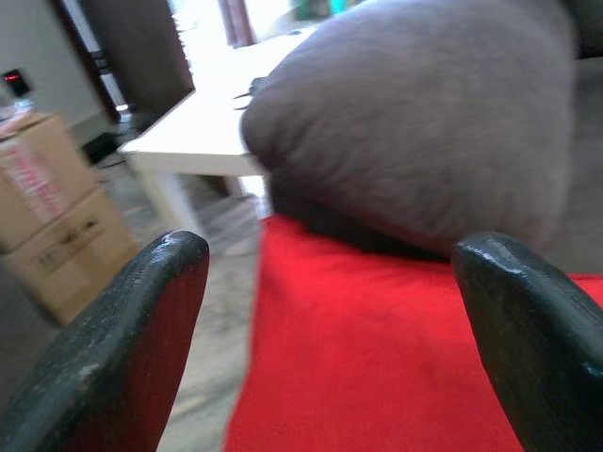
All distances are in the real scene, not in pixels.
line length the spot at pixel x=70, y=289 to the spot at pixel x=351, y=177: 80.4 centimetres.
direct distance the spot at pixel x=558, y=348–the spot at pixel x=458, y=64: 30.9 centimetres.
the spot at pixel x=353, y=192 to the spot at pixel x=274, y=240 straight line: 9.3 centimetres.
